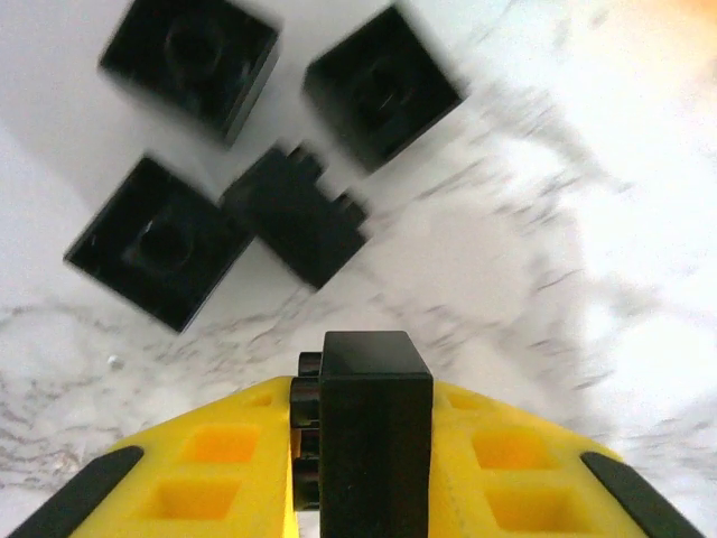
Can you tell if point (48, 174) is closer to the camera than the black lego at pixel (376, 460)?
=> no
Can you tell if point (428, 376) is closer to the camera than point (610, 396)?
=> yes
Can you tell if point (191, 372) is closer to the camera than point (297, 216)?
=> no
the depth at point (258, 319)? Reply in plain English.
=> About 0.132 m.
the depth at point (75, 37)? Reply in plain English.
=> The depth is 0.119 m.
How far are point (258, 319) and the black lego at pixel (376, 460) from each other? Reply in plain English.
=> Best guess: 0.069 m.
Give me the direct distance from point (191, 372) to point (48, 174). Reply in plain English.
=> About 0.067 m.
